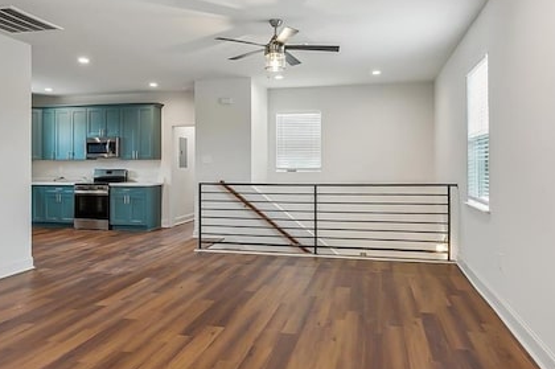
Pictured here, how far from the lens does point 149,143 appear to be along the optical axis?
796cm

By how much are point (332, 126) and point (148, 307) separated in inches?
205

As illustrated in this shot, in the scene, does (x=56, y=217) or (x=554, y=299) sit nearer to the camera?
(x=554, y=299)

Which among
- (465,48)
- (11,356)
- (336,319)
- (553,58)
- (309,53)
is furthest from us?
(309,53)

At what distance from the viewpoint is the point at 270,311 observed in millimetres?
3556

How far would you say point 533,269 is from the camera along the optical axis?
2704 millimetres

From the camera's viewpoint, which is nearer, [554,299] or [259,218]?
[554,299]

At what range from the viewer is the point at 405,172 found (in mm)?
7611

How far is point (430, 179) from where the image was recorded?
24.6ft

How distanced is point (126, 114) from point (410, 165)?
5650 mm

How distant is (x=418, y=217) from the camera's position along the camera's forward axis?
7539 mm

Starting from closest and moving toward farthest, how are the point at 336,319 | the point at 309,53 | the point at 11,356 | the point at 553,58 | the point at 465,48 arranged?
1. the point at 553,58
2. the point at 11,356
3. the point at 336,319
4. the point at 465,48
5. the point at 309,53

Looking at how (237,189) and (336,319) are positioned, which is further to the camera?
(237,189)

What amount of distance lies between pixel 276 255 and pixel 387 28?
324cm

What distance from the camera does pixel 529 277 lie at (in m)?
2.78

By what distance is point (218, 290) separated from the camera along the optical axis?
13.6 ft

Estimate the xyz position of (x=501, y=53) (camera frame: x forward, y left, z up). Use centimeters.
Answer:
(318, -180, 106)

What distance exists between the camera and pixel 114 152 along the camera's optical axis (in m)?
8.06

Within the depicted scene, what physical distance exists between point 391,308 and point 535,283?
48.4 inches

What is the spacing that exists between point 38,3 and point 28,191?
2.35 metres

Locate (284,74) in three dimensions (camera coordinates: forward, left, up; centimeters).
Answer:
(665, -12, 185)

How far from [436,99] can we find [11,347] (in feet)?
22.1

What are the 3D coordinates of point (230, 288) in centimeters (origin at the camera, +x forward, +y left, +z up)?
(419, 48, -105)
